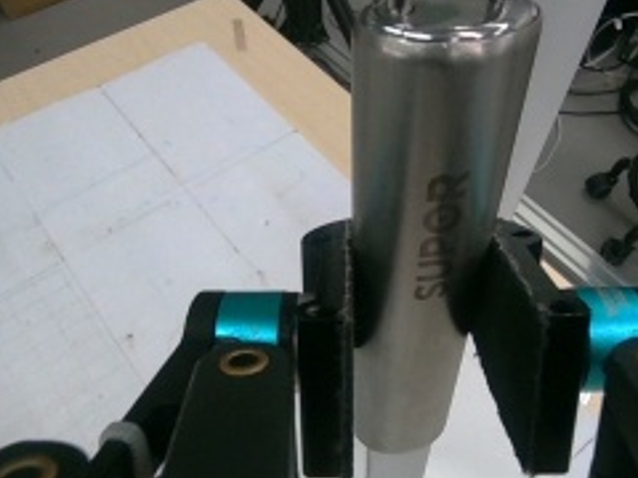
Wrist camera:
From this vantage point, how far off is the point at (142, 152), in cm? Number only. 60
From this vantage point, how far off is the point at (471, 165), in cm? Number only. 8
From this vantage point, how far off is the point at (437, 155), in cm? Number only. 8
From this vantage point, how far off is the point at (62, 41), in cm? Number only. 169
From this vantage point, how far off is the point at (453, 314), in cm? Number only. 10
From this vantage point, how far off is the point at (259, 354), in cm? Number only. 7
